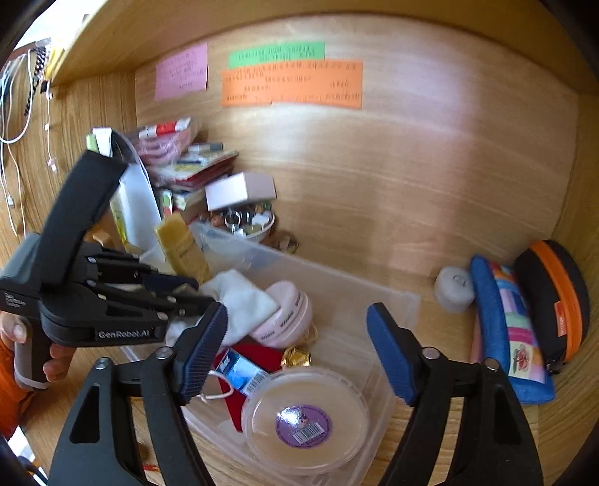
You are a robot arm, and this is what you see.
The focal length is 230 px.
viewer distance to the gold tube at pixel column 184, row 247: 0.213 metres.
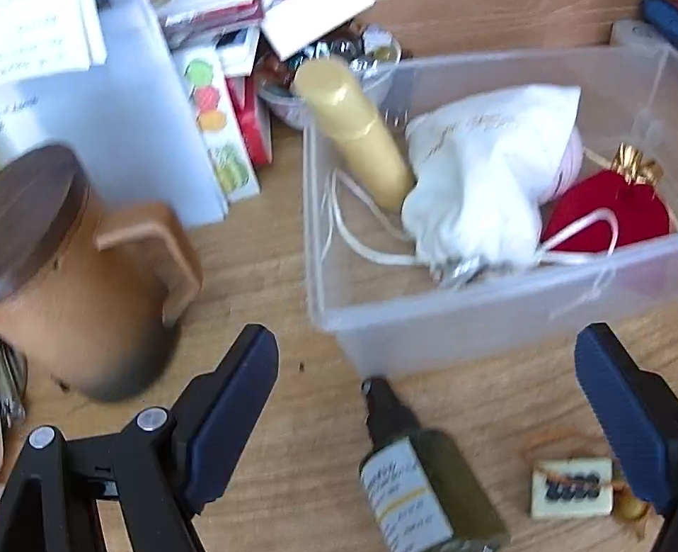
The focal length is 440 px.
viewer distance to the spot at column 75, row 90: 0.200 metres.
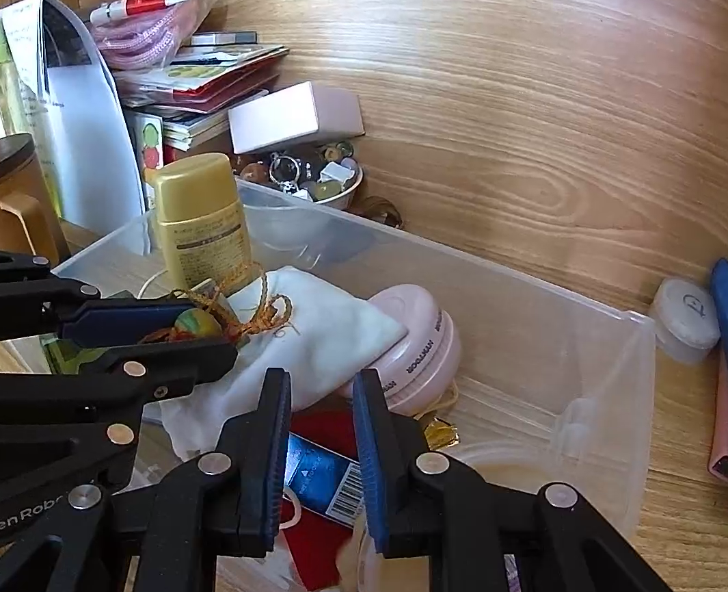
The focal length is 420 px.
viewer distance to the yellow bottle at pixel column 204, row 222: 0.194 metres.
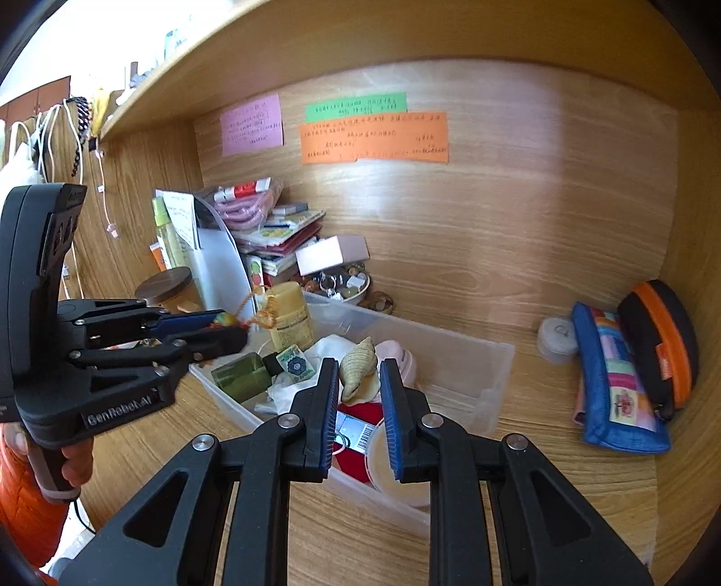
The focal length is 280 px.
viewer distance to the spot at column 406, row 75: 0.245 metres.
